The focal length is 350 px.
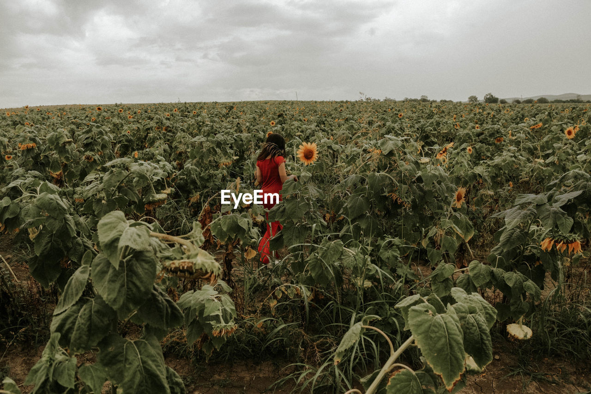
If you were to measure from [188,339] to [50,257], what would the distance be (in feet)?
2.74

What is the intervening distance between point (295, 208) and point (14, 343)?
2568 mm

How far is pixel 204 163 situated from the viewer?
5066 millimetres

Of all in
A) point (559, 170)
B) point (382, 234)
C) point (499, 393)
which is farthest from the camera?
point (559, 170)

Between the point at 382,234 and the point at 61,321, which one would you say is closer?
the point at 61,321

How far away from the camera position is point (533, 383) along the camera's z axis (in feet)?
8.41

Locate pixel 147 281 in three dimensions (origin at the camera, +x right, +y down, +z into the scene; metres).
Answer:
(-0.42, 0.24, 1.01)

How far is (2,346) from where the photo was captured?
2881 mm

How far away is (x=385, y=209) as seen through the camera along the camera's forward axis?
9.24ft

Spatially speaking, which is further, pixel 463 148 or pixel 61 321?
pixel 463 148

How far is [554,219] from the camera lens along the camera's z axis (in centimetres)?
206

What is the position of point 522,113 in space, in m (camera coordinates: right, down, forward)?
(8.79, -3.21, 13.69)

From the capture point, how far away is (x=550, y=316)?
3.00 m

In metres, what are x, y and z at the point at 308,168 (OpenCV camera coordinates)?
(0.14, -0.30, 3.76)

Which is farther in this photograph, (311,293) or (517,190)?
(517,190)

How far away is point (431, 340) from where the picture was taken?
1047 millimetres

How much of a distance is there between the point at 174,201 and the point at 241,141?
8.04 ft

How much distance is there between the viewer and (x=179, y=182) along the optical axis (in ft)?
14.4

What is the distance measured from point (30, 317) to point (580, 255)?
511cm

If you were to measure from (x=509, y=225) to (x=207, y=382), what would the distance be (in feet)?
7.54

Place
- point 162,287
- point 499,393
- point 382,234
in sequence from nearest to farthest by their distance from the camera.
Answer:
point 162,287, point 499,393, point 382,234

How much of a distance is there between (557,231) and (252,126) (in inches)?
275

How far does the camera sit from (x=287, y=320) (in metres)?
2.95
